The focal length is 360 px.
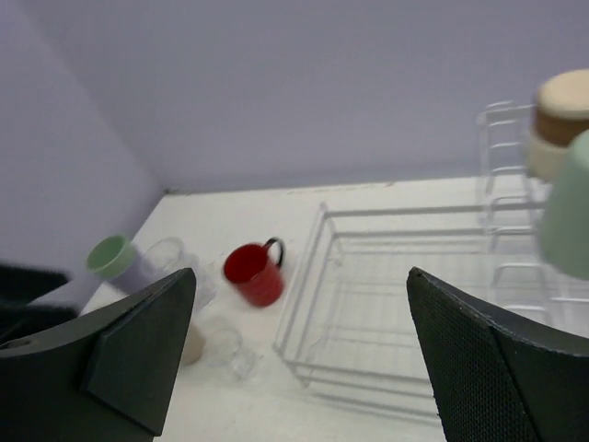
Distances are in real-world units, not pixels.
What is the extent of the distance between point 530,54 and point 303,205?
48.7 cm

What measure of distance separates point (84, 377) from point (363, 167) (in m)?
0.768

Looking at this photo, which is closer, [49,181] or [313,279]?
[313,279]

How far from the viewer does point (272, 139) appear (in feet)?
2.680

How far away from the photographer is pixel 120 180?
962mm

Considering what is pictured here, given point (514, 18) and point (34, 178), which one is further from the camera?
point (34, 178)

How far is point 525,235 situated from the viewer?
0.579 m

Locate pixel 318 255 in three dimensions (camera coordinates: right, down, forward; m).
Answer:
(0.033, 0.055, 0.698)

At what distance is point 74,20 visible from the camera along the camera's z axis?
2.389 feet

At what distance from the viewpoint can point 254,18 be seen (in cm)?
62.1

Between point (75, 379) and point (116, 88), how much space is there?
924mm

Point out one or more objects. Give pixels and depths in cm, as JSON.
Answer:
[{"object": "pale green cup", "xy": [566, 206], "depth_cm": 25.6}]

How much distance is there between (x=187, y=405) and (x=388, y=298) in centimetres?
36.5

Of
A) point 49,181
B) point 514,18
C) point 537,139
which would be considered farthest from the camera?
point 49,181

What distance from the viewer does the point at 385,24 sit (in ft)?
1.869

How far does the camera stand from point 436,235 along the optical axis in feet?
2.067

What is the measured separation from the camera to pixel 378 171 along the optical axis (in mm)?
800

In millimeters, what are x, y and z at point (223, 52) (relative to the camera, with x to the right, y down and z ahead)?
(-150, -332, 687)
